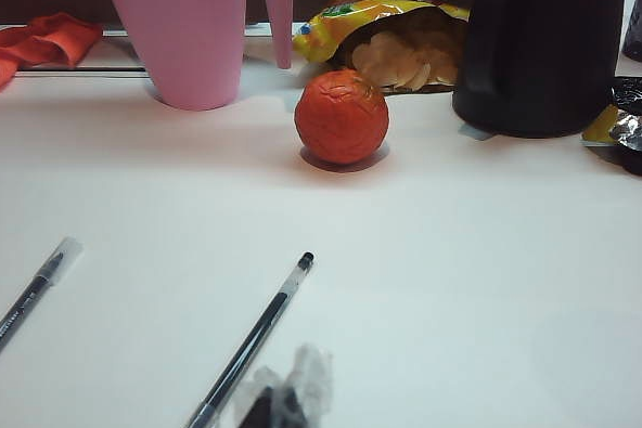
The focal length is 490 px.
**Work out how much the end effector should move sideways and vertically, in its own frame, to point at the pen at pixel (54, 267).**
Left by 166 mm / down by 116 mm.

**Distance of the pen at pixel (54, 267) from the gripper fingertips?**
273 mm.

